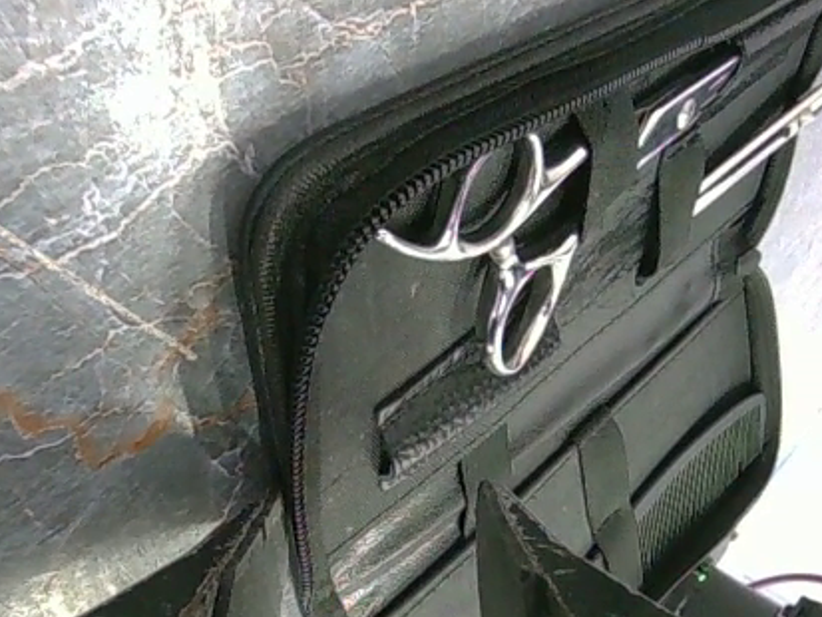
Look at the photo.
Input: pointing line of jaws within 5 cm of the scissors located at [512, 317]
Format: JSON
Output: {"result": true}
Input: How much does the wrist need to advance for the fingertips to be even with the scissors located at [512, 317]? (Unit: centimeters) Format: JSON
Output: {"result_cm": 3.6}
